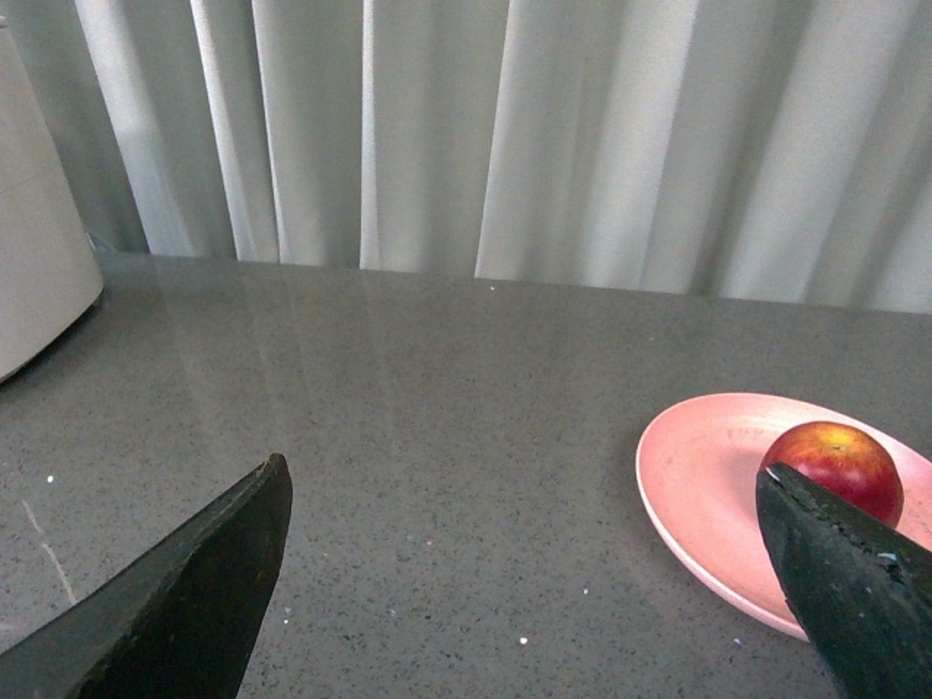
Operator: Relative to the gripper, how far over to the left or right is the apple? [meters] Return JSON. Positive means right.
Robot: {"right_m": 0.221}
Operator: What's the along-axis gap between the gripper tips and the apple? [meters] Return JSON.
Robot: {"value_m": 0.203}
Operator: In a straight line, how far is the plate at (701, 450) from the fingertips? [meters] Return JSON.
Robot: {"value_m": 0.405}
